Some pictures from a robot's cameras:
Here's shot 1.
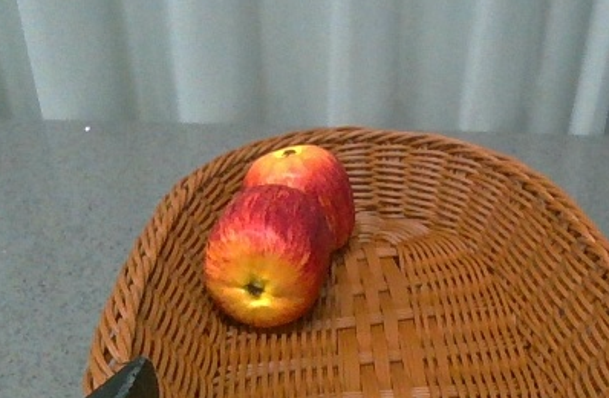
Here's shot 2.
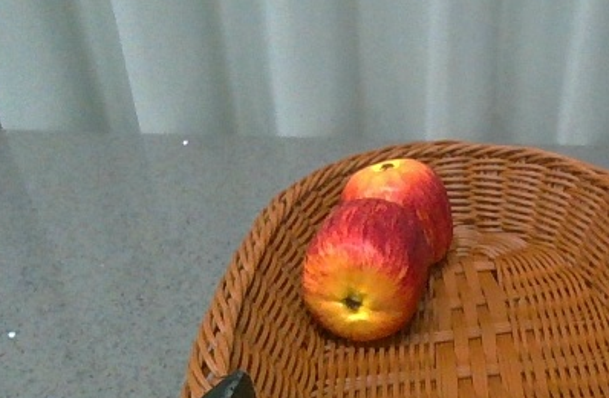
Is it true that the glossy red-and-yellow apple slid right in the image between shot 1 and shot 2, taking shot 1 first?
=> Yes.
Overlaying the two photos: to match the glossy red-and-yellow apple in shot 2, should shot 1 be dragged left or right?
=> Right.
